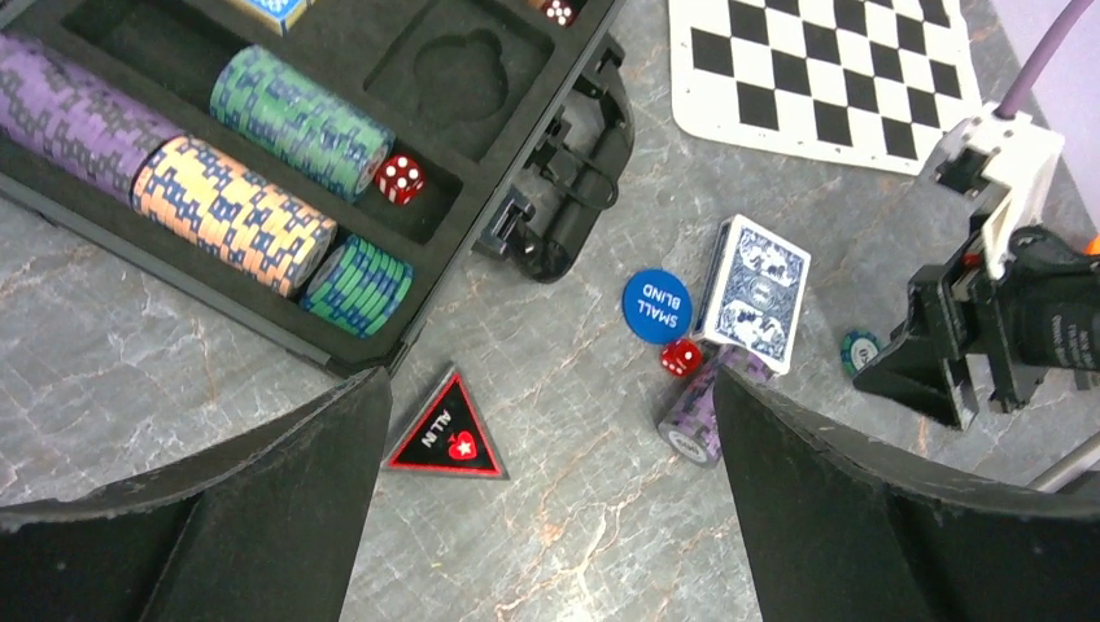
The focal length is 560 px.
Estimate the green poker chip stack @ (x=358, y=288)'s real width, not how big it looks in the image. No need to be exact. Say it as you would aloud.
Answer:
four centimetres
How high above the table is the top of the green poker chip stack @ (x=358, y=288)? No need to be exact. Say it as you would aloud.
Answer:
seven centimetres
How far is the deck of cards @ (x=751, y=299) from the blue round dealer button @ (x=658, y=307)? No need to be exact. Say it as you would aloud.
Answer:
six centimetres
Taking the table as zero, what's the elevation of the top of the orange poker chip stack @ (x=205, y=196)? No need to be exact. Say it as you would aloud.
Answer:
seven centimetres
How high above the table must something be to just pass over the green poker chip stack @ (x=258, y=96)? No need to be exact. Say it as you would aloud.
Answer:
seven centimetres
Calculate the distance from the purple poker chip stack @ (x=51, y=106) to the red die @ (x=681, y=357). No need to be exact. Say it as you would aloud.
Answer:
thirty-one centimetres
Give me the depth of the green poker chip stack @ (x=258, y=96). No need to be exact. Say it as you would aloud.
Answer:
twenty-three centimetres
